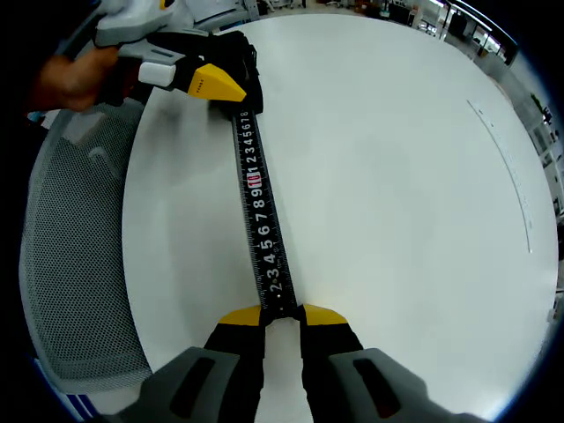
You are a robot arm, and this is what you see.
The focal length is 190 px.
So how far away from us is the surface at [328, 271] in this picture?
0.128m
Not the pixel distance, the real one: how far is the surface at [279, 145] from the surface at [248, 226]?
0.079m
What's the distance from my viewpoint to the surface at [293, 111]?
0.167m
